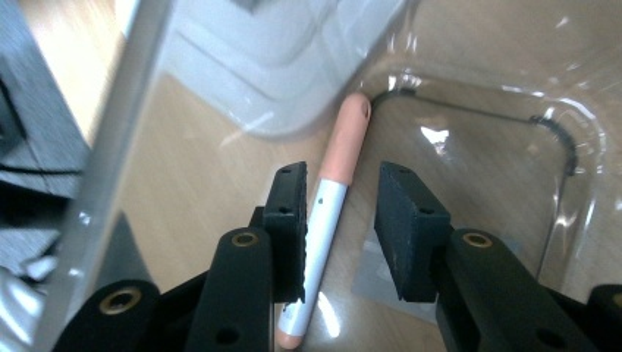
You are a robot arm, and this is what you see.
pink-capped marker (x, y)	(329, 213)
